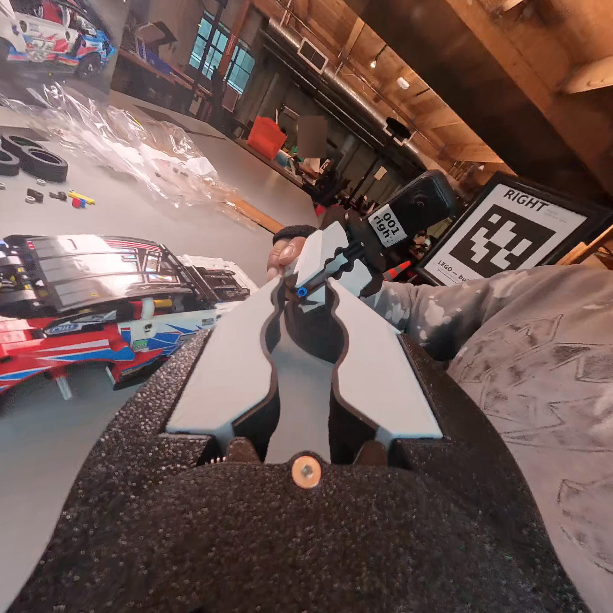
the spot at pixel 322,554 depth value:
0.04 m
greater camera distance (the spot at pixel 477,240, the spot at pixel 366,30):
The spot at pixel 366,30
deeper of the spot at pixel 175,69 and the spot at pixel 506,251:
The spot at pixel 175,69
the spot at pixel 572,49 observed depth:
2.56 m
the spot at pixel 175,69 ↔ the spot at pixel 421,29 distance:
2.90 m
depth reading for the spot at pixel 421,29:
2.86 m
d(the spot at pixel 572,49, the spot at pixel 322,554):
4.48 m
